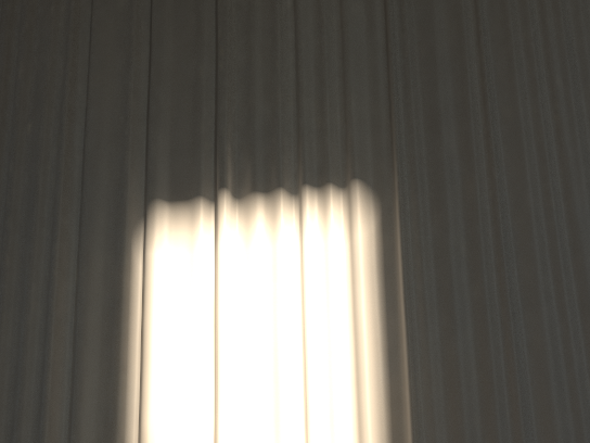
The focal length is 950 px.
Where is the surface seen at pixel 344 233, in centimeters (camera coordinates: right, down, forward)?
(37, 10, 716)

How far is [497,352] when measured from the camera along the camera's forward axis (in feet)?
21.3

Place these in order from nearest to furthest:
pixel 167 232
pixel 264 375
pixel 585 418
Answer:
pixel 585 418 < pixel 264 375 < pixel 167 232

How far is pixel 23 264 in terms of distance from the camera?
25.0 ft

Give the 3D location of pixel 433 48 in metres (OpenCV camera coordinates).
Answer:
(1.07, -1.33, 7.52)

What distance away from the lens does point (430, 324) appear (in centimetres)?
670

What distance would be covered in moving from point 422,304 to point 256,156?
178 centimetres

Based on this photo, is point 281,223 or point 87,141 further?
point 87,141

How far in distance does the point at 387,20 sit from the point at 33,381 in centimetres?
392

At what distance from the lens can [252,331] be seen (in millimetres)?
6969

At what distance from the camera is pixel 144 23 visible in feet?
27.1

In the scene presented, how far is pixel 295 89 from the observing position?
25.3 ft

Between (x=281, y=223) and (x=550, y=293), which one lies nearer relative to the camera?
(x=550, y=293)

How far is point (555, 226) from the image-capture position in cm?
677

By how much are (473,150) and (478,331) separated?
4.56 feet

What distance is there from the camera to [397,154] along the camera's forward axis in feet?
23.6

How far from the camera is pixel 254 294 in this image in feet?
23.2

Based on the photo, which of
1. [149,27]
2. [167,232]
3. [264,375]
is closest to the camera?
[264,375]

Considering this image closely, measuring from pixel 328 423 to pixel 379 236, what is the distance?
1.45 m

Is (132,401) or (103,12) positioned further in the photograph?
(103,12)

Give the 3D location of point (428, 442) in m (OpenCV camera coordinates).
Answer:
(0.92, 1.51, 6.40)

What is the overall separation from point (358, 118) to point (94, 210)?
2191 millimetres

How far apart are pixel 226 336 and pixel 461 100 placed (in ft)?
8.23
